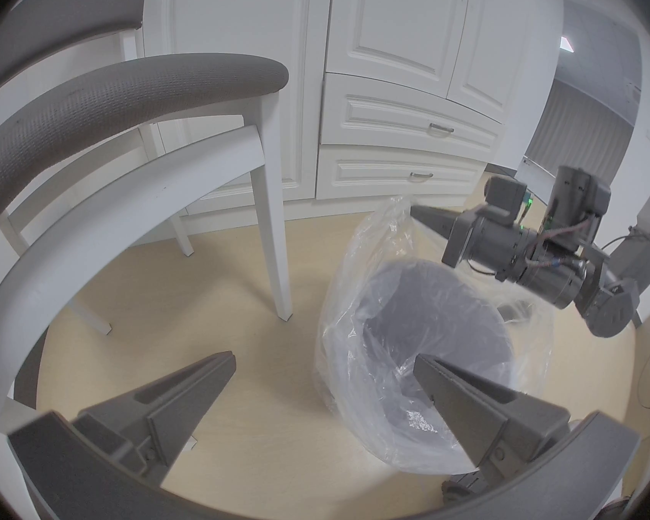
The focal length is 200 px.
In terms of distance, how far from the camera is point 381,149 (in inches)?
21.49

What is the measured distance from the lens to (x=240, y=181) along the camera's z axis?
50.9 centimetres

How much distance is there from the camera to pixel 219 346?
372 mm

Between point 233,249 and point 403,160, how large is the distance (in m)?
0.619

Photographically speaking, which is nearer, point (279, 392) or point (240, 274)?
point (279, 392)

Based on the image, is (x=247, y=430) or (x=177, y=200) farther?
(x=247, y=430)

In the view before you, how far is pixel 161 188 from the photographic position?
9.9cm

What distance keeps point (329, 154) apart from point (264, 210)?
1.291 ft

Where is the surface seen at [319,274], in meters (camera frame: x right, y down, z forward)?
(-0.014, 0.038, 0.530)

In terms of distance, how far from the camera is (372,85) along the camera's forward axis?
38.8 centimetres

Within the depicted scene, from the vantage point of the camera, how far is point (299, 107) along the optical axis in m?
0.405

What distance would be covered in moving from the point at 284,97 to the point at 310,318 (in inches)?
20.51

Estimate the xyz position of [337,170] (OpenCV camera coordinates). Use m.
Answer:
(0.037, -0.270, 0.569)

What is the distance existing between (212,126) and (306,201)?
0.350 metres

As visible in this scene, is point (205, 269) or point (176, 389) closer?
point (176, 389)

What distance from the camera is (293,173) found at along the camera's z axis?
0.538 m

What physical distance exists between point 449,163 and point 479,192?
2.267 feet

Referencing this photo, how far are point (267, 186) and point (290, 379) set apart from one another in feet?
1.133

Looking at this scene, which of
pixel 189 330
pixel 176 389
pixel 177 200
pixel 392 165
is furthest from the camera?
pixel 392 165

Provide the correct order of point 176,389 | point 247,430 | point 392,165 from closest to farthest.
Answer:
point 176,389 < point 247,430 < point 392,165

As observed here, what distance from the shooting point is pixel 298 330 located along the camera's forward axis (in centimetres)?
42.2

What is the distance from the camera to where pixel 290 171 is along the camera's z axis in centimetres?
53.1

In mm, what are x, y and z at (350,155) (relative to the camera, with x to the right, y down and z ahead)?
(76, -306, 541)
